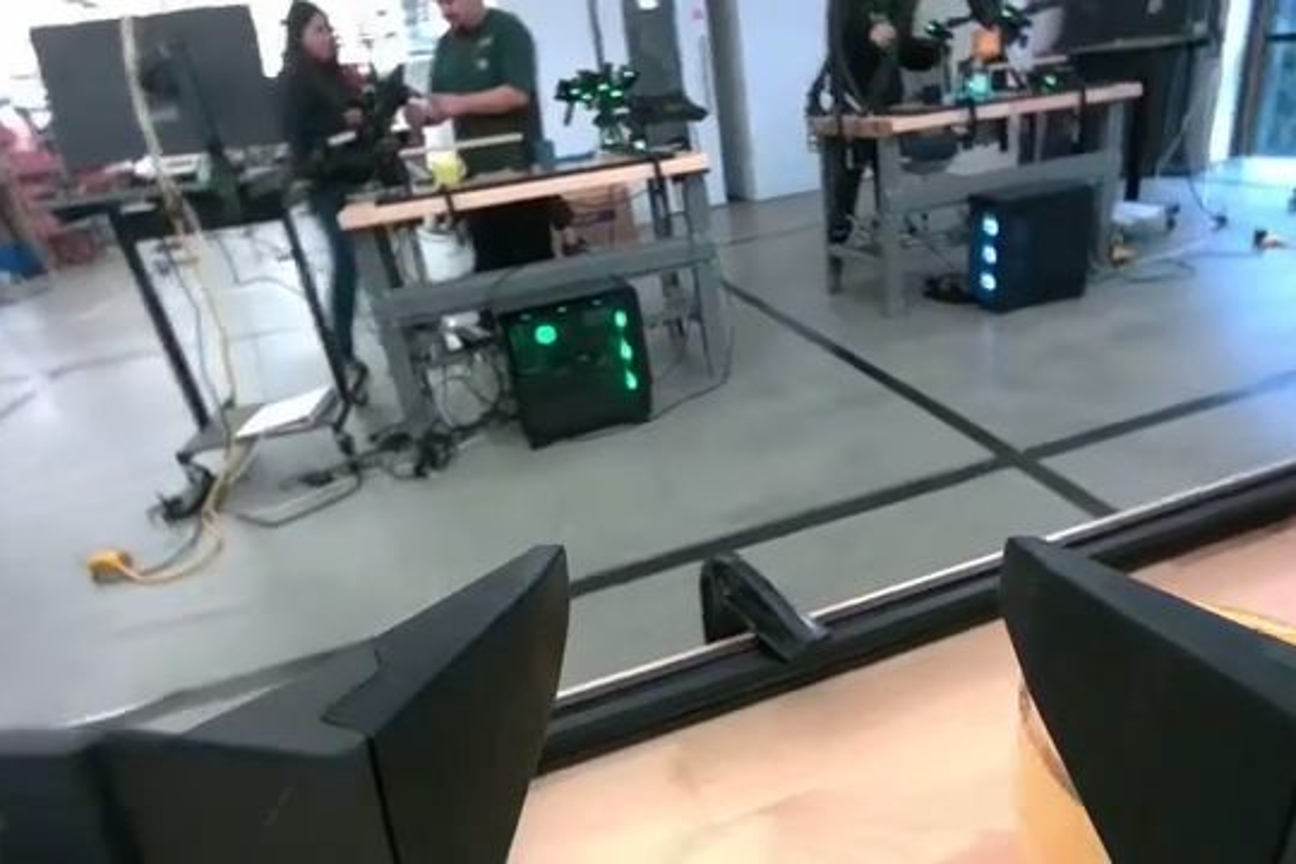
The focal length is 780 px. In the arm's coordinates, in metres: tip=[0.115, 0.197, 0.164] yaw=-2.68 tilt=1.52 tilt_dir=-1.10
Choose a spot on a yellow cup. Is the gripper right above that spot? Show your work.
Yellow cup: at (1040, 783)
Going straight down, the gripper lands: below the picture
Error right in the picture ≈ 0.059 m
Error up in the picture ≈ 0.039 m
Picture right, in the arm's axes = (cos(yaw), sin(yaw)) = (cos(-2.68), sin(-2.68)) = (-0.895, -0.445)
Picture up, in the arm's axes = (-sin(yaw), cos(yaw)) = (0.445, -0.895)
Move = error right × picture right + error up × picture up = 0.059 × (-0.895, -0.445) + 0.039 × (0.445, -0.895) = (-0.035, -0.061) m
Target = tip + move = (0.115, 0.197) + (-0.035, -0.061) = (0.080, 0.136) m
Length of the move = √((-0.035)² + (-0.061)²) = 0.070 m
Lined up (within 0.02 m)? 0.070 ≥ 0.02, so no
